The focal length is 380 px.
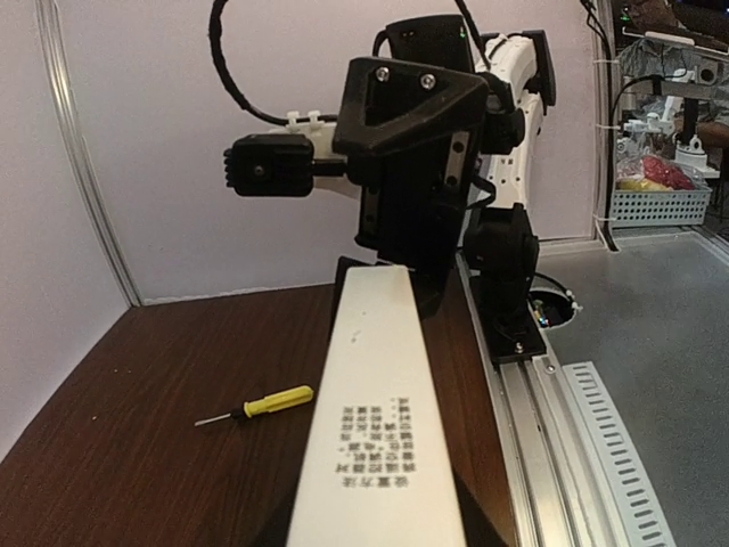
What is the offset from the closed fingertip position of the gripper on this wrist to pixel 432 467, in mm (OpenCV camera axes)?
(10, -19, -29)

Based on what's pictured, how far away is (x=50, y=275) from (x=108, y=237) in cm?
17.9

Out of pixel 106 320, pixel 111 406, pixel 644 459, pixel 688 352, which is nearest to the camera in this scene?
pixel 644 459

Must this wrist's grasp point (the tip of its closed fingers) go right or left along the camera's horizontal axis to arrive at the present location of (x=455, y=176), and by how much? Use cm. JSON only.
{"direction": "right", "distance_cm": 4.2}

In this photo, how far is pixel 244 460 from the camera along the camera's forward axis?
1.177ft

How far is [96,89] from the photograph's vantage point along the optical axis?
1.873 ft

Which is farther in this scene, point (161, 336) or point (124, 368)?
point (161, 336)

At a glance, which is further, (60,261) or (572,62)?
(60,261)

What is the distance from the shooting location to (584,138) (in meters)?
0.563

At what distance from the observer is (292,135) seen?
211 millimetres

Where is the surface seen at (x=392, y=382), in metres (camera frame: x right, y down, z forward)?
(0.004, 0.024, 0.091)

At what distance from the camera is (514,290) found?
45.6 centimetres

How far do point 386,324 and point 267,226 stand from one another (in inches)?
24.26

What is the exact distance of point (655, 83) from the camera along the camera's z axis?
0.476 meters

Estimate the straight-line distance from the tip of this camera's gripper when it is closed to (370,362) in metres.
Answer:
0.033

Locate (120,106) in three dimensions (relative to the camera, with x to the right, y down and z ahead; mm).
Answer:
(-501, -350, 589)

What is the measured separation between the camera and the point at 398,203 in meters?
0.214

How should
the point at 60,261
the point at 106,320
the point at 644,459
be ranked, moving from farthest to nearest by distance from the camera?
the point at 106,320
the point at 60,261
the point at 644,459

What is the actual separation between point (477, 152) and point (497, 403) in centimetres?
27.8

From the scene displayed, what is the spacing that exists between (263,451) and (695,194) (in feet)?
2.925

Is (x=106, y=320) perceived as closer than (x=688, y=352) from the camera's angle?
No

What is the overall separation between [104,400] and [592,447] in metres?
0.642

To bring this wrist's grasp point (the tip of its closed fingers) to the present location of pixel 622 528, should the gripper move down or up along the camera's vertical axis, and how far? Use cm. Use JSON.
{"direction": "down", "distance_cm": 14.2}

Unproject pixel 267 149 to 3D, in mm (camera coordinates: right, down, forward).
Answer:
(-61, -77, 205)

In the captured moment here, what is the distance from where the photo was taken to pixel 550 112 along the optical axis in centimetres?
54.9

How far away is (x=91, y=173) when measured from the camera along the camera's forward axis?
2.141ft

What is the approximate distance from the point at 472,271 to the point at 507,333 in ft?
0.603
